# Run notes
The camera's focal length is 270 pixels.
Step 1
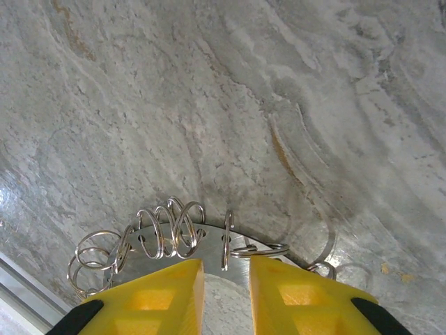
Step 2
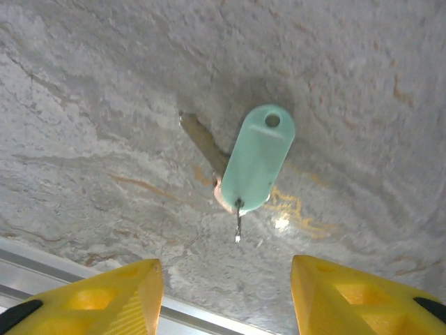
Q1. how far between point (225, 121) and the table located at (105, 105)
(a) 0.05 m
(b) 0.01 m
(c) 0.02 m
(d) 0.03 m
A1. a

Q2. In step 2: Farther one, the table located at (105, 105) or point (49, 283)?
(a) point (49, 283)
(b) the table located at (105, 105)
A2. a

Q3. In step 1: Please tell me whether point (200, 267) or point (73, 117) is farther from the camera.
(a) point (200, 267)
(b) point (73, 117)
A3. b

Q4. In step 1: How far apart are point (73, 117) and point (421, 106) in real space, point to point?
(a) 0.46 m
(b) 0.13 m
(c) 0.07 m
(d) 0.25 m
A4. b

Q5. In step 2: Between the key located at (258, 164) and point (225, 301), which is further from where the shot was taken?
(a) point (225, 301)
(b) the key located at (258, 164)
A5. a

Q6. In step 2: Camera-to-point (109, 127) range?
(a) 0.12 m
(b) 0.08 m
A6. a

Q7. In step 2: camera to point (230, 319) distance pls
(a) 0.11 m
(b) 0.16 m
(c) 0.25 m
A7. b

